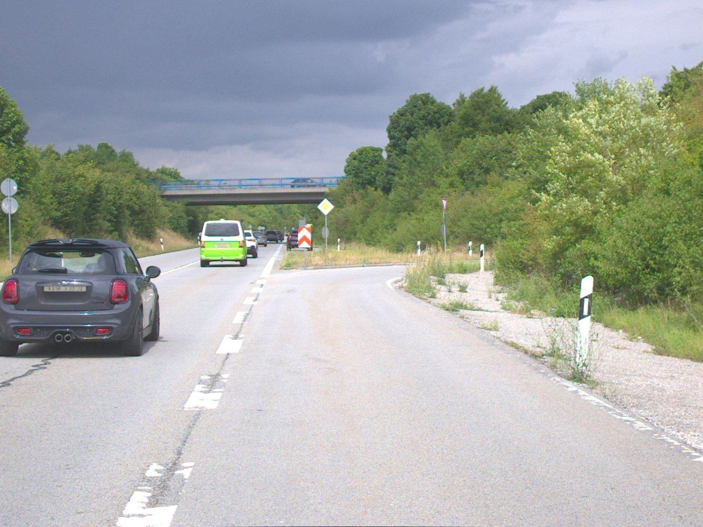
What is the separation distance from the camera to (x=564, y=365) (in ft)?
55.0

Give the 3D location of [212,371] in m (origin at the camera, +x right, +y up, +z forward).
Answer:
(-1.43, -1.11, 15.54)

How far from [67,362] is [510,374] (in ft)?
16.3

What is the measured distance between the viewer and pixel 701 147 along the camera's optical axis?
34005 mm

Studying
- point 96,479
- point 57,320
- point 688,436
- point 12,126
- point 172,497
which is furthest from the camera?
point 12,126

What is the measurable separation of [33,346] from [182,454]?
29.4ft

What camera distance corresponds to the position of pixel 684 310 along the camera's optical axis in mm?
24190

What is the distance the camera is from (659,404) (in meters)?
13.4

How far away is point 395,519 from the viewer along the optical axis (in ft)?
25.3

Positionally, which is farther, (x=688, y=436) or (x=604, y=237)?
(x=604, y=237)

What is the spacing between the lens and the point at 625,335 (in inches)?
904

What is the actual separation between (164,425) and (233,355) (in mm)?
6189

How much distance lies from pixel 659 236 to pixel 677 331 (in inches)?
211

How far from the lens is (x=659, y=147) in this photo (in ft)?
106

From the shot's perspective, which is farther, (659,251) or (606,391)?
(659,251)

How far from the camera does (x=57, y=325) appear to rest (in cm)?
1673

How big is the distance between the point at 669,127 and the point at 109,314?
18.8m

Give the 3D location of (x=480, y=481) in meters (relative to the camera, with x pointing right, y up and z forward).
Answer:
(0.76, -1.29, 8.94)

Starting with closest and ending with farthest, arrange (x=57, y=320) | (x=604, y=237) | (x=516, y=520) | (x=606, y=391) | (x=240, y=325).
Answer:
(x=516, y=520) < (x=606, y=391) < (x=57, y=320) < (x=240, y=325) < (x=604, y=237)

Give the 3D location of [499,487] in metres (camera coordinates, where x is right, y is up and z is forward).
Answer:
(0.86, -1.29, 8.72)

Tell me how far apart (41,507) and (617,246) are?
857 inches

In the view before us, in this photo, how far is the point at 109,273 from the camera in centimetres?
1675

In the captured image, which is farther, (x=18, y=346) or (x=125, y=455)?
(x=18, y=346)
